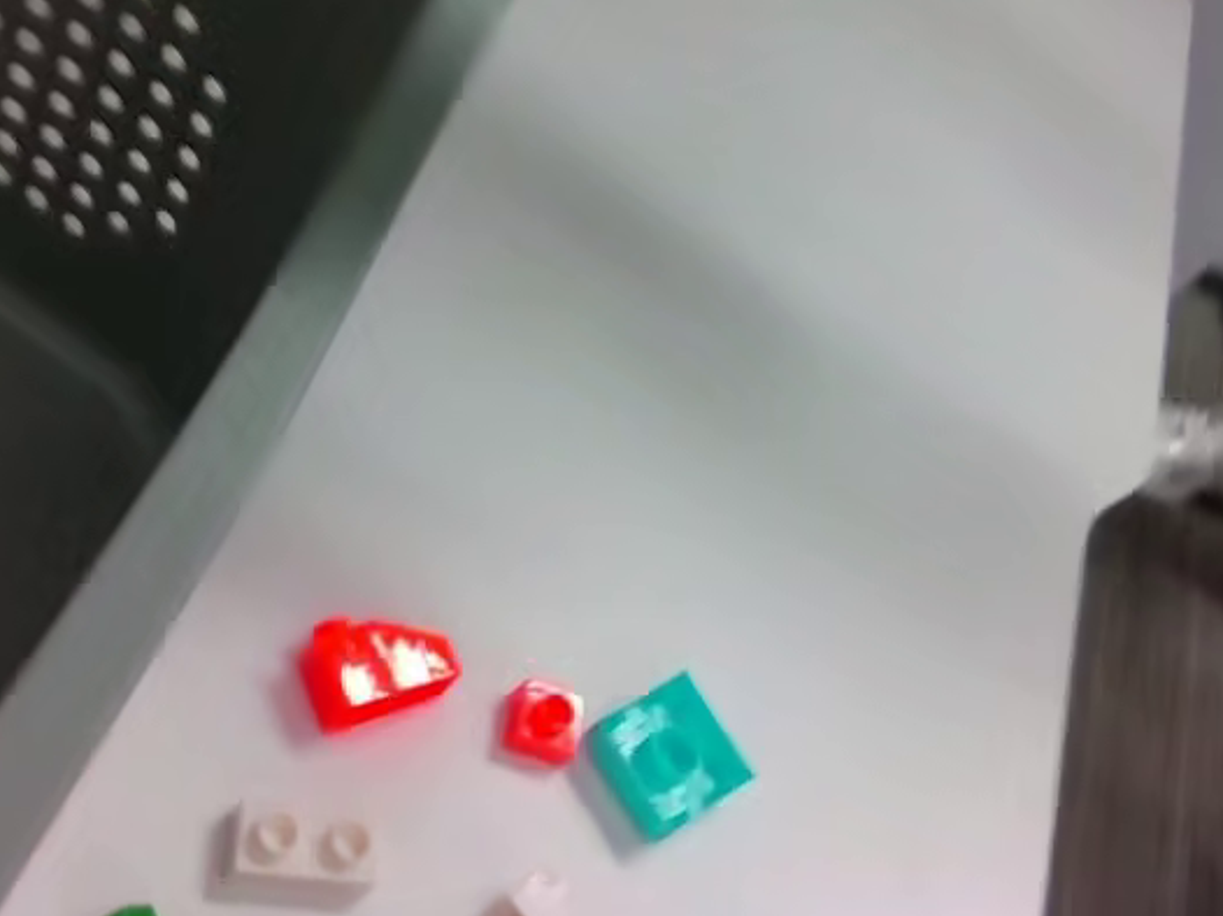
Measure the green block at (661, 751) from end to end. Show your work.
Actual span ≈ 3.1 cm
Opposite edges: (630, 703), (701, 812)
Span in pixels = sqrt((701 - 630)^2 + (812 - 703)^2) = 130 px
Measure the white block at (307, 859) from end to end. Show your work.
Actual span ≈ 3.2 cm
Opposite edges: (229, 846), (373, 870)
Span in pixels = sqrt((373 - 229)^2 + (870 - 846)^2) = 146 px
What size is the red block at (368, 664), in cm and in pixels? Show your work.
Actual span ≈ 3.4 cm
Opposite edges: (305, 685), (444, 639)
Span in pixels = sqrt((444 - 305)^2 + (685 - 639)^2) = 146 px
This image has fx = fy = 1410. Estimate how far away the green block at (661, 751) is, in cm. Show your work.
Distance from the camera = focal length * actual span / span in pixels = 1410 * 3.1 / 130 = 33.6 cm
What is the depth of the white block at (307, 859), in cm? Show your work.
Distance from the camera = focal length * actual span / span in pixels = 1410 * 3.2 / 146 = 30.9 cm
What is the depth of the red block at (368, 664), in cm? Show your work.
Distance from the camera = focal length * actual span / span in pixels = 1410 * 3.4 / 146 = 32.8 cm
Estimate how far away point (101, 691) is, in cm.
15.2
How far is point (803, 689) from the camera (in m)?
0.391
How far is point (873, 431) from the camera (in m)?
0.459
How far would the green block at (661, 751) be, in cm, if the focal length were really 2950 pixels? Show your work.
Distance from the camera = focal length * actual span / span in pixels = 2950 * 3.1 / 130 = 70.3 cm
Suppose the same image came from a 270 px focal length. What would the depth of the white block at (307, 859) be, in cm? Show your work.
Distance from the camera = focal length * actual span / span in pixels = 270 * 3.2 / 146 = 5.9 cm
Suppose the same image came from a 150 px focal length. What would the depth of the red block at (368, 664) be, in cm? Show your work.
Distance from the camera = focal length * actual span / span in pixels = 150 * 3.4 / 146 = 3.5 cm
